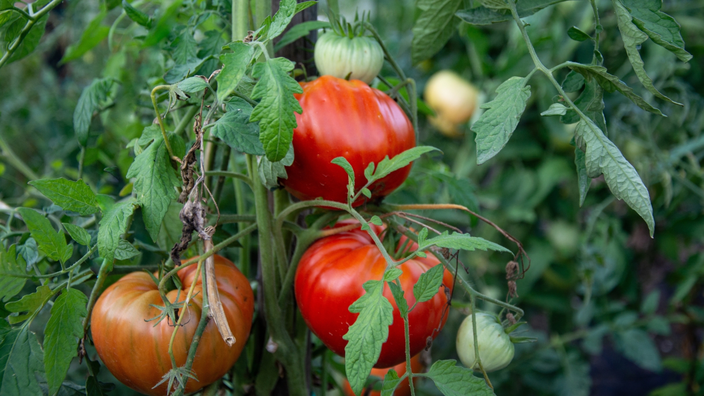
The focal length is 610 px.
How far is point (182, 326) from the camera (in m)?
0.38
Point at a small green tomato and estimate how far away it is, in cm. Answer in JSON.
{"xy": [348, 56], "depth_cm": 42.5}
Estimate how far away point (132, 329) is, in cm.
38.2
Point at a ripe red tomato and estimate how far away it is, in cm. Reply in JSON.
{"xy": [151, 341], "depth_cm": 38.0}
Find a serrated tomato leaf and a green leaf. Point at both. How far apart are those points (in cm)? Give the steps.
Serrated tomato leaf: at (366, 332), depth ≈ 31.8 cm
Green leaf: at (614, 169), depth ≈ 34.6 cm
Offset in the image plane ≈ 16.6 cm
Depth offset = 34.6 - 31.8 = 2.8 cm
Straight-line distance = √(offset in the image plane² + depth offset²) = √(16.6² + 2.8²) = 16.8 cm
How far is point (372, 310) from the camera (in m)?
0.32
